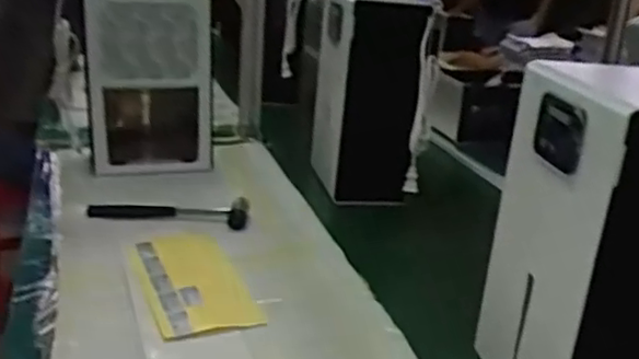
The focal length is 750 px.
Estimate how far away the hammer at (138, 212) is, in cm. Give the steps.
Opposite edges: (86, 213), (249, 213)
Actual size across the line of sight: about 25.4 cm
Apparent size = 249 - 86 = 163 px
Distance = focal length * actual size / apparent size = 750 * 25.4 / 163 = 116.9 cm
